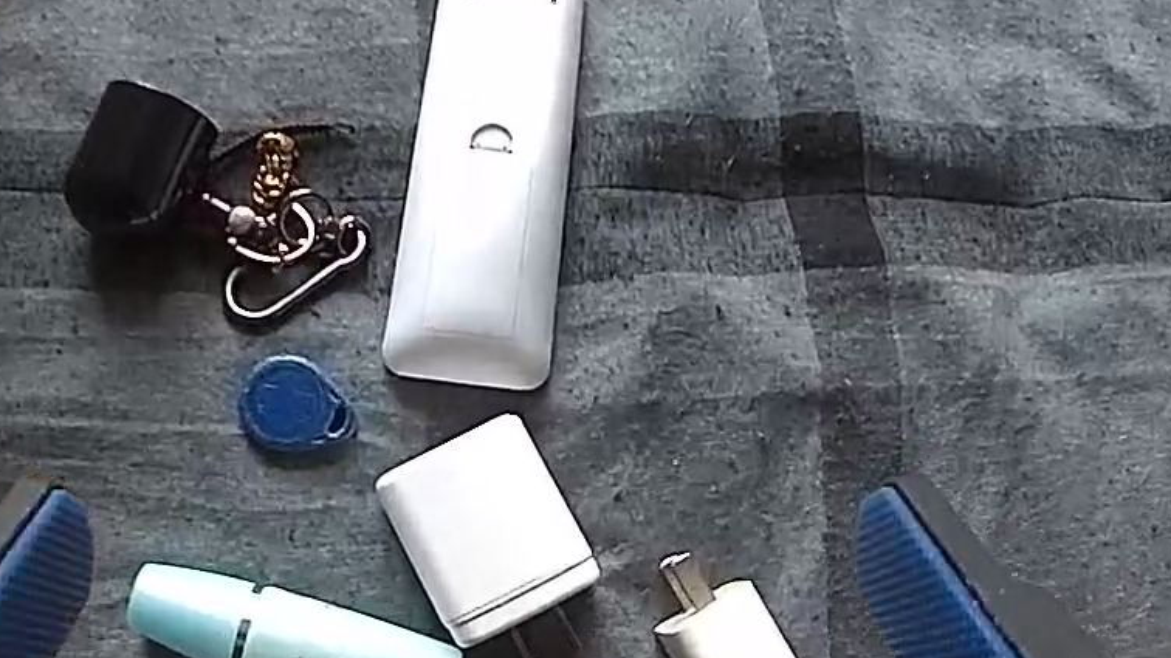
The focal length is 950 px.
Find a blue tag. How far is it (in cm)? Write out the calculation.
Position in the image: (295, 407)
Endpoints: (239, 404), (349, 404)
Span in pixels = 349 - 239 = 110 px
Physical span: about 3.1 cm
Depth = focal length * physical span / span in pixels = 950 * 3.1 / 110 = 26.8 cm
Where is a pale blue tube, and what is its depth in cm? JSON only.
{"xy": [304, 644], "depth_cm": 22.0}
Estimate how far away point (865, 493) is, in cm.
26.1
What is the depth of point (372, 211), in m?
0.289
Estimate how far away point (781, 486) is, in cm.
25.9
